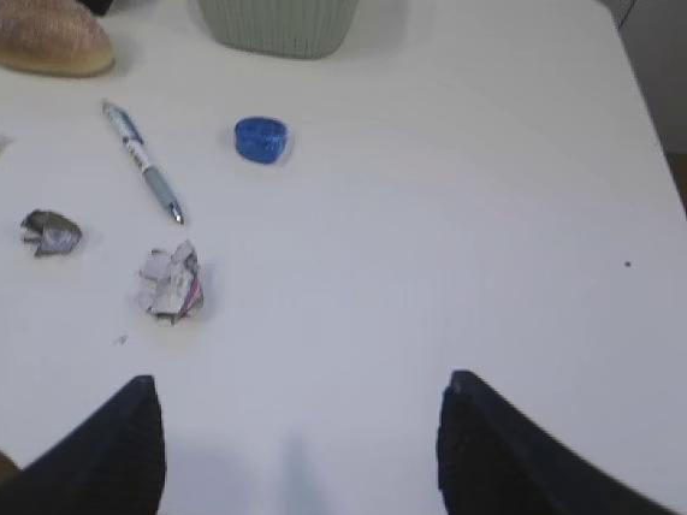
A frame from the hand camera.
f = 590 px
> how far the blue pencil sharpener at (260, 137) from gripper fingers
Around 36.0 cm.
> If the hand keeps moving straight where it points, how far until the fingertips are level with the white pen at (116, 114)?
Around 38.0 cm.
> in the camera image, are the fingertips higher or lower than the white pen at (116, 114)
Lower.
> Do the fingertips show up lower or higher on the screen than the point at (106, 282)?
Lower.
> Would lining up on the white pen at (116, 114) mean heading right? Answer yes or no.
No.
